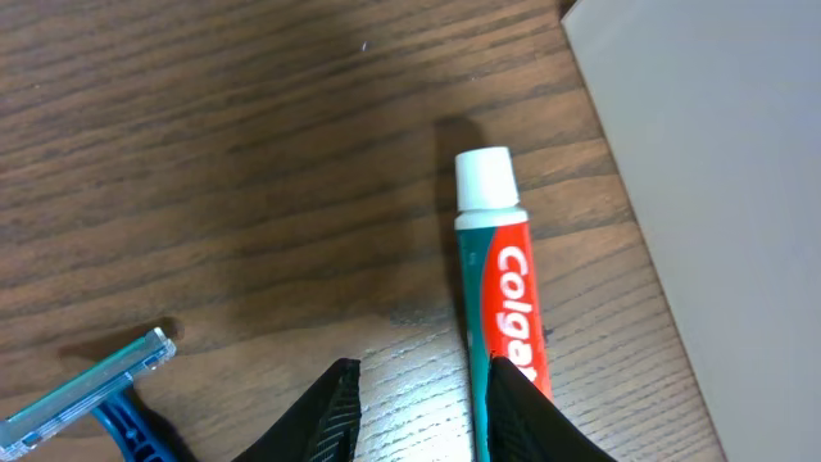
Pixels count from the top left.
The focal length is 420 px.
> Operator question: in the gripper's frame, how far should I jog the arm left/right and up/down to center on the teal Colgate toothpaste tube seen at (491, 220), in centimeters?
right: 2.3 centimeters and up: 2.2 centimeters
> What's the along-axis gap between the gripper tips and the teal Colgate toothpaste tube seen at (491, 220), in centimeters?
3.9 centimeters
